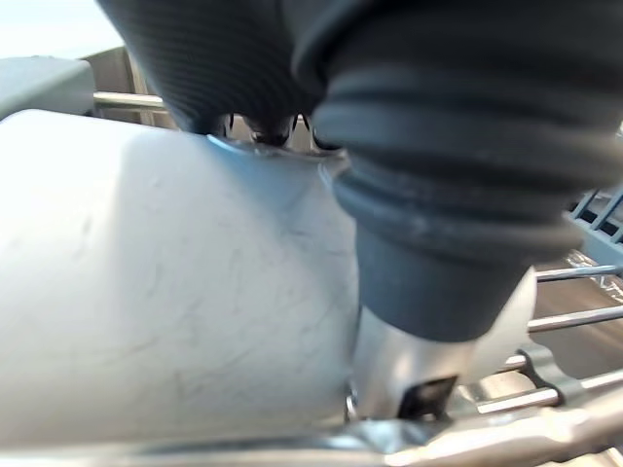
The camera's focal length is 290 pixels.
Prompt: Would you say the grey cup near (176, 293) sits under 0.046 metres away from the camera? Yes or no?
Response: no

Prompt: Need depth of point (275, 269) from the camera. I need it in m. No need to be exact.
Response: Roughly 0.07 metres from the viewpoint.

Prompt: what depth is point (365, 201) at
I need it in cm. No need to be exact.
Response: 6 centimetres or so.

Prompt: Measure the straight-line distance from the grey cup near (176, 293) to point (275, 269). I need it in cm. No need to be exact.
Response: Around 2 centimetres, point to point.

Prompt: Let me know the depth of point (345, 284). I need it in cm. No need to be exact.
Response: 8 centimetres from the camera.

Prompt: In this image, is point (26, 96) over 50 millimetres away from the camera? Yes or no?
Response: yes

